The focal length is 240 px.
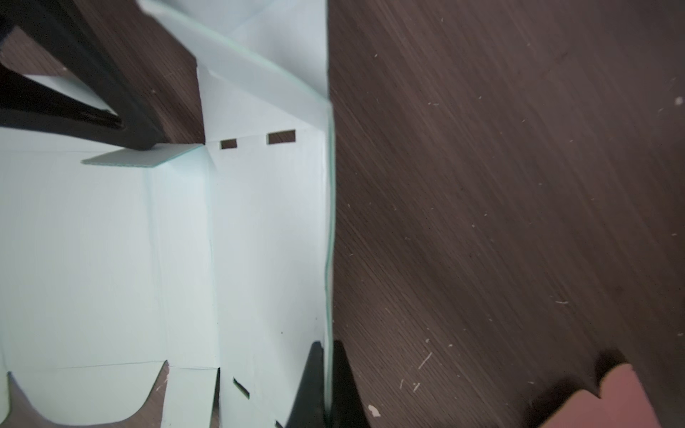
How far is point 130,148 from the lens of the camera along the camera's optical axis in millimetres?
129

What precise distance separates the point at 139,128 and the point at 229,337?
0.433 ft

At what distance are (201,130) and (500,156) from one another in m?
0.24

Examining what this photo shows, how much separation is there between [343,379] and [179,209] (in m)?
0.15

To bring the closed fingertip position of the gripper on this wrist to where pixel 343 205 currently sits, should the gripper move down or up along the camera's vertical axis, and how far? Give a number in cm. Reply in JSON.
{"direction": "up", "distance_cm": 5.8}

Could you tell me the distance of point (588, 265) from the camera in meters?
0.22

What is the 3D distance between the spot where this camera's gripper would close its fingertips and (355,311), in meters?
0.10

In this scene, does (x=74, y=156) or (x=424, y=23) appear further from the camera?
(x=424, y=23)

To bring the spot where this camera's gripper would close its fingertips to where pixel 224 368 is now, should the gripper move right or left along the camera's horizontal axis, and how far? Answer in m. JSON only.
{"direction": "left", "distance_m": 0.073}

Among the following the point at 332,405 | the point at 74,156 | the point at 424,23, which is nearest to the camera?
the point at 332,405

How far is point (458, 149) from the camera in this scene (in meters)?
0.20

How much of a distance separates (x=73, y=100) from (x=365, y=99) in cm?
17.3

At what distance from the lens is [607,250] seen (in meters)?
0.22

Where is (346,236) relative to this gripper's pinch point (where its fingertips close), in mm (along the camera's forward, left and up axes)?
(95, -16, 35)

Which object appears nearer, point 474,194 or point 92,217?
point 92,217

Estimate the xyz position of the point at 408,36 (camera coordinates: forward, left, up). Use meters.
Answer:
(0.191, -0.065, 0.134)

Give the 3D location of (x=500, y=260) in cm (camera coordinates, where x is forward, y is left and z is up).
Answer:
(20.6, -15.0, -3.5)

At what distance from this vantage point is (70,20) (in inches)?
3.72

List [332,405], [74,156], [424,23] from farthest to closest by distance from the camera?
[424,23] > [74,156] > [332,405]

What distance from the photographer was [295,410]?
0.06 metres

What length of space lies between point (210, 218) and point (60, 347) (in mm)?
136

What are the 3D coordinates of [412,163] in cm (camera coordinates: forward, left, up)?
(19.4, -7.0, 4.0)

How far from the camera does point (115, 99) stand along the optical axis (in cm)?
11.1

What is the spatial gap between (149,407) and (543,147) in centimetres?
37.1

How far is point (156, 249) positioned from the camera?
170mm

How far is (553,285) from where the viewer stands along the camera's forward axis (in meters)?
0.21
